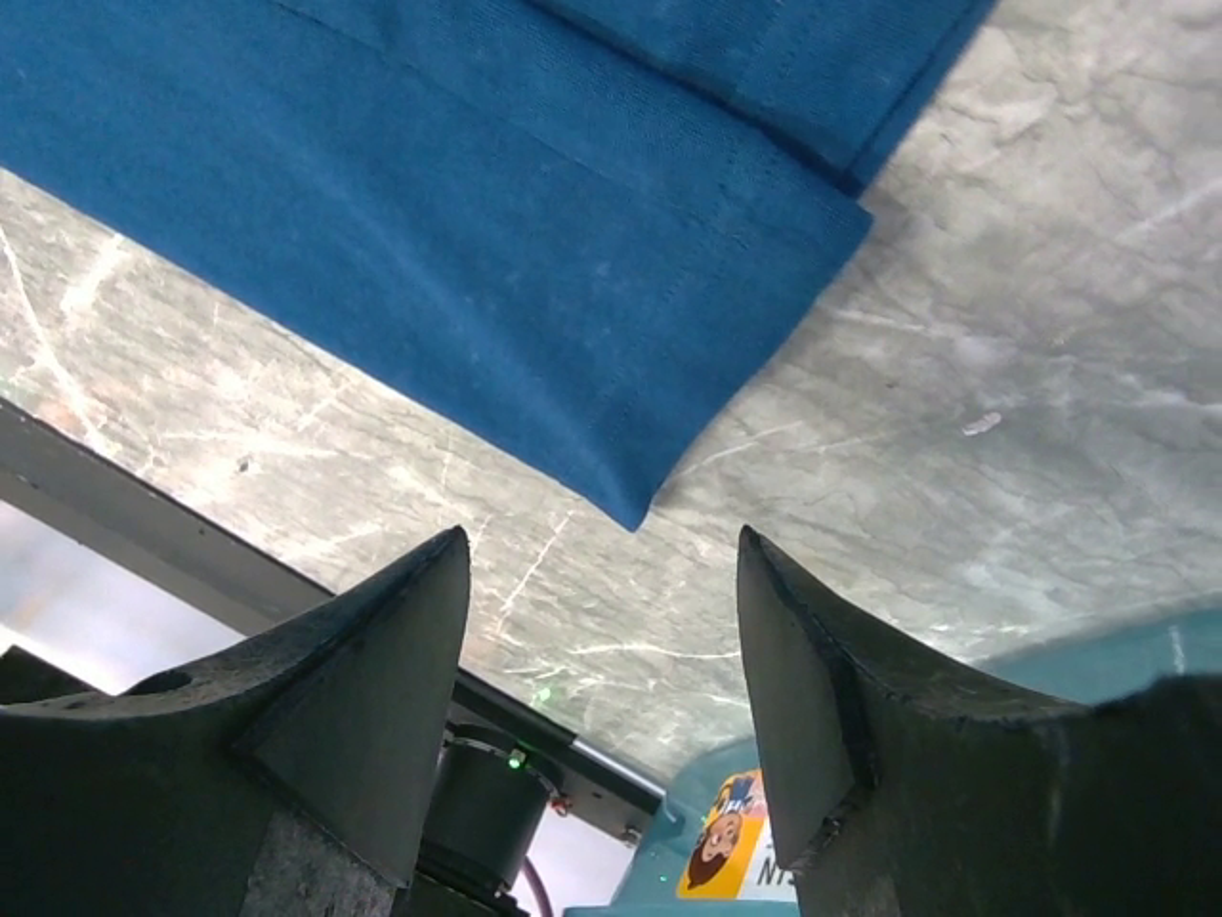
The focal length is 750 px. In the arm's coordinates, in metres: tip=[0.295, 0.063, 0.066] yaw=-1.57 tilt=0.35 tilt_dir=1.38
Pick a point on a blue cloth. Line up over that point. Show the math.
Blue cloth: at (531, 230)
Where the gripper would land: (676, 388)
Offset right in the image ≈ -0.034 m
Offset up in the image ≈ 0.036 m
Image right, in the arm's axes = (cos(yaw), sin(yaw)) = (cos(-1.57), sin(-1.57)) = (0.001, -1.000)
Image up, in the arm's axes = (-sin(yaw), cos(yaw)) = (1.000, 0.001)
Move = offset right × image right + offset up × image up = -0.034 × (0.001, -1.000) + 0.036 × (1.000, 0.001) = (0.036, 0.034) m
New position = tip + move = (0.295, 0.063) + (0.036, 0.034) = (0.331, 0.097) m
Distance to move = √(0.036² + 0.034²) = 0.050 m
Already lined up (within 0.02 m)? 0.050 ≥ 0.02, so no
